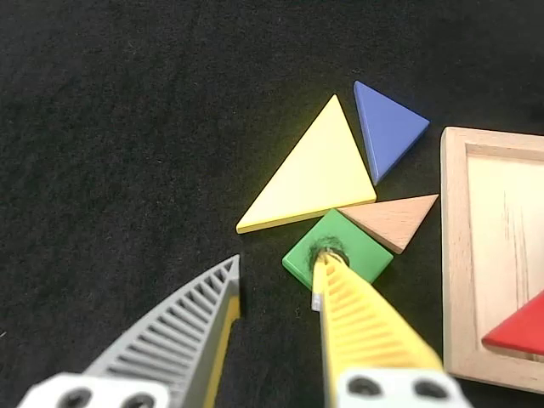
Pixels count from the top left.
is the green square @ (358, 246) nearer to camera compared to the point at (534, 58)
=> Yes
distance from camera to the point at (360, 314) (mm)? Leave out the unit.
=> 103
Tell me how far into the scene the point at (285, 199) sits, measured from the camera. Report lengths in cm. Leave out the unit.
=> 18.3
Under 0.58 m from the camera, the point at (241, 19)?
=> Yes
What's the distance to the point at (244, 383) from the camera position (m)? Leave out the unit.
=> 0.156
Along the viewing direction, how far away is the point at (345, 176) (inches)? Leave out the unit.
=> 7.4
